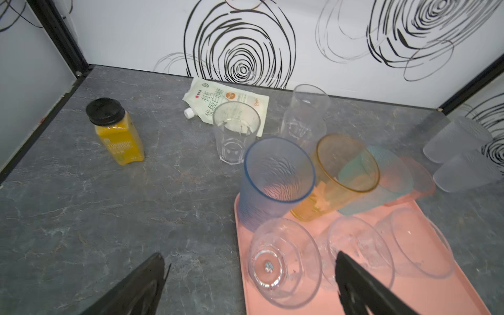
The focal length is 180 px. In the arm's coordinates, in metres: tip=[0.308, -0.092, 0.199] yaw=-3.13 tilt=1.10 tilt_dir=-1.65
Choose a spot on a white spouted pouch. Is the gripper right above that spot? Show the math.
White spouted pouch: at (207, 94)
Going straight down, the gripper lands at: (225, 284)
Offset right in the picture ≈ -0.072 m
Offset up in the picture ≈ 0.366 m
Picture right, in the arm's axes = (cos(yaw), sin(yaw)) = (cos(-3.13), sin(-3.13)) = (-1.000, -0.012)
Picture up, in the arm's axes = (-sin(yaw), cos(yaw)) = (0.012, -1.000)
Move = offset right · picture right + offset up · picture up = -0.072 · (-1.000, -0.012) + 0.366 · (0.012, -1.000) = (0.076, -0.365) m
Target = tip + move = (0.308, -0.092) + (0.076, -0.365) = (0.384, -0.457) m
Distance to move = √(0.076² + (-0.365)²) = 0.373 m
Lined up (within 0.02 m)? 0.373 ≥ 0.02, so no
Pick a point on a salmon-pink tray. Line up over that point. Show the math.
Salmon-pink tray: at (433, 297)
Going straight down, the gripper lands at: (225, 284)
Offset right in the picture ≈ 0.339 m
Offset up in the picture ≈ -0.017 m
Picture right, in the arm's axes = (cos(yaw), sin(yaw)) = (cos(-3.13), sin(-3.13)) = (-1.000, -0.012)
Picture up, in the arm's axes = (-sin(yaw), cos(yaw)) = (0.012, -1.000)
Move = offset right · picture right + offset up · picture up = 0.339 · (-1.000, -0.012) + (-0.017) · (0.012, -1.000) = (-0.339, 0.013) m
Target = tip + move = (0.308, -0.092) + (-0.339, 0.013) = (-0.031, -0.079) m
Distance to move = √((-0.339)² + 0.013²) = 0.339 m
Lined up already (within 0.02 m)? 0.339 ≥ 0.02, so no
